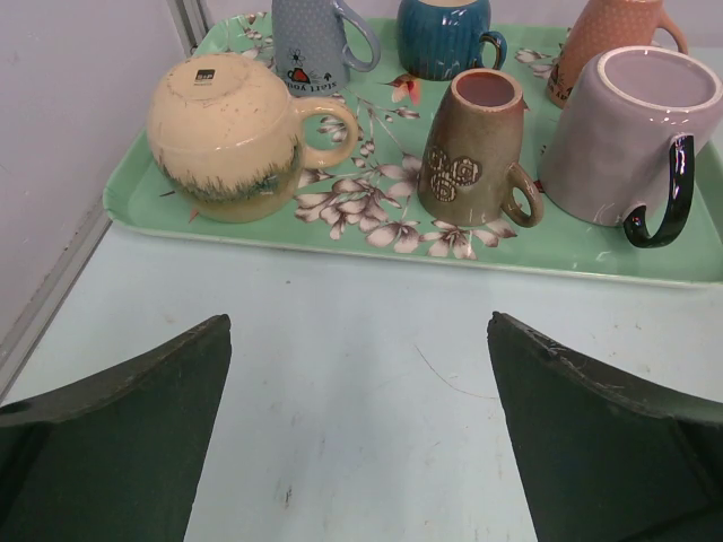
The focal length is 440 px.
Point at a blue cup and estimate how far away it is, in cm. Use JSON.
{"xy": [443, 34], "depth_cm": 37.6}
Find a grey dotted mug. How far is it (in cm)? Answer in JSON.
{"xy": [314, 57], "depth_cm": 37.2}
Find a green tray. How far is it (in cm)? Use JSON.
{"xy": [357, 208], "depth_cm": 32.1}
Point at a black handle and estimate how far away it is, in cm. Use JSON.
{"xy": [681, 155], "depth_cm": 24.5}
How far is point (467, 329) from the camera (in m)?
0.267
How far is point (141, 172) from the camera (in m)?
0.344
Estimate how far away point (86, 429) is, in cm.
7.4
